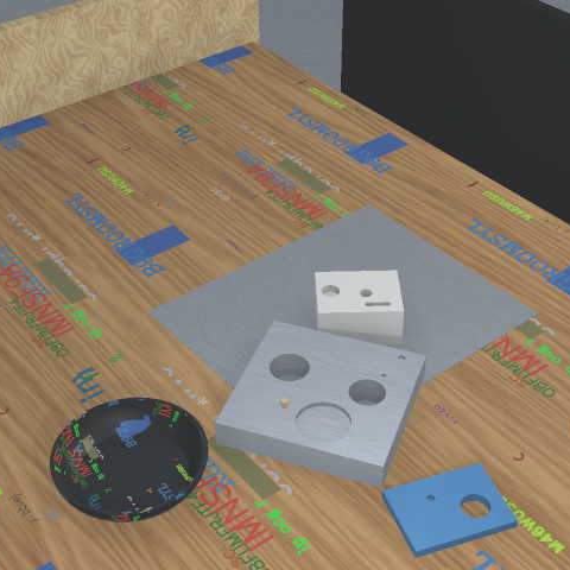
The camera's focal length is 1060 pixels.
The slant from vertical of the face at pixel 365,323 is 0°.
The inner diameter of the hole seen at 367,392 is 3 centimeters.
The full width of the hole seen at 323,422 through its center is 5 centimeters.
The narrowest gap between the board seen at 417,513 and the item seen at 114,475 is 15 centimeters.
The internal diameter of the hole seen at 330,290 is 2 centimeters.
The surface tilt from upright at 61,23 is 0°.
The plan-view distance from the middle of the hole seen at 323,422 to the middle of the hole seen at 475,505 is 15 centimeters.
